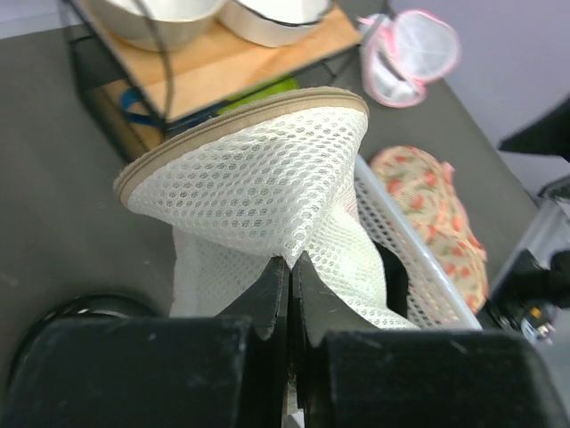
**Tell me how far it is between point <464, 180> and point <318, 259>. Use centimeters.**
The actual distance between point <464, 180> and point <318, 259> is close to 66.0 centimetres.

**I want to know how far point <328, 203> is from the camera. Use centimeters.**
From the viewpoint of this photo, point <328, 203> is 14.9 centimetres away.

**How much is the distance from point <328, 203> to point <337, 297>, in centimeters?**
As the crow flies, point <328, 203> to point <337, 297> is 6.3 centimetres.

